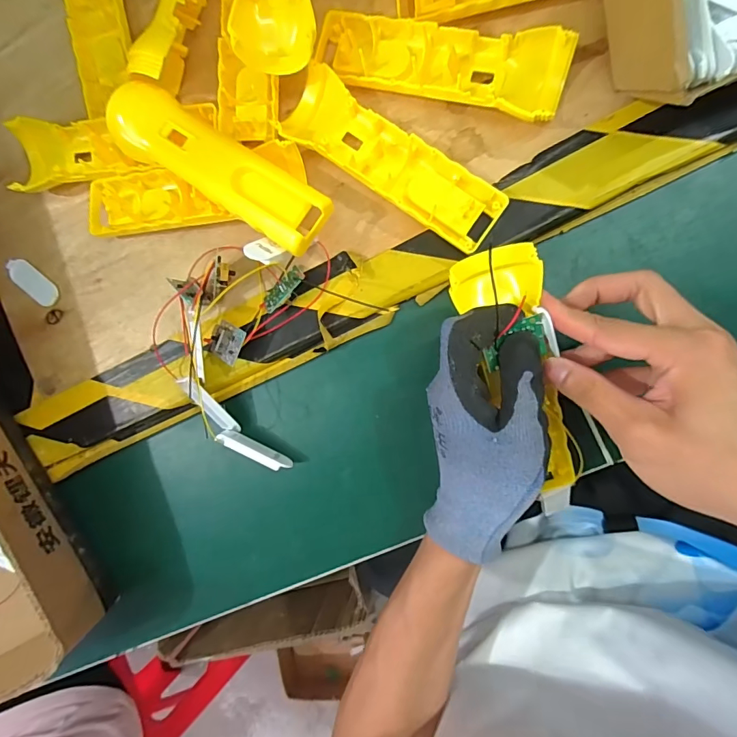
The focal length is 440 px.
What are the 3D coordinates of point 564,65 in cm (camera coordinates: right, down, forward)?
(12.2, -18.8, 27.2)

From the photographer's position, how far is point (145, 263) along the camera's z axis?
0.339 meters

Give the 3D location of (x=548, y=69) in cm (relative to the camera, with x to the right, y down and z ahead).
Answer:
(11.3, -18.8, 27.5)

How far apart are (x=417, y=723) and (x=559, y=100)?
427 millimetres

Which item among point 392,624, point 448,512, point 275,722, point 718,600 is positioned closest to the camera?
point 448,512

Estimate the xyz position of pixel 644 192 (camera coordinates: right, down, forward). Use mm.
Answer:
(181, -116, 287)

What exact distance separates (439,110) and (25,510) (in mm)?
404

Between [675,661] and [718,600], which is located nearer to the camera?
[675,661]

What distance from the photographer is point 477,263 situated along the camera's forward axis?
10.03 inches

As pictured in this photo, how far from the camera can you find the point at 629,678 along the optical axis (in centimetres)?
28.2

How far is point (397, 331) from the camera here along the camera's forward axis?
0.320 m

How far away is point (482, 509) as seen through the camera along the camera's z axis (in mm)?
252

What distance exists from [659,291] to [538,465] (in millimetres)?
114

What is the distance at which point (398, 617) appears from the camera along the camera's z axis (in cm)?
29.1

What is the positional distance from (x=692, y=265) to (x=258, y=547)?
0.369 meters

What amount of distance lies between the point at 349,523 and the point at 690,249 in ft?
0.990

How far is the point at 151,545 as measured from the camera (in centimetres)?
36.8

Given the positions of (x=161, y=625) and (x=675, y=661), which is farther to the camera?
(x=161, y=625)

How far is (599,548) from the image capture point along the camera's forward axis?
362 mm

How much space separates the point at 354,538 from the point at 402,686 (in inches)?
3.86

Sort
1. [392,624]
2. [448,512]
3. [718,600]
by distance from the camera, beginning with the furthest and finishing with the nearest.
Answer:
1. [718,600]
2. [392,624]
3. [448,512]

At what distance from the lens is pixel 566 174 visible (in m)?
0.285

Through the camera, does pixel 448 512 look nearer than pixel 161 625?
Yes
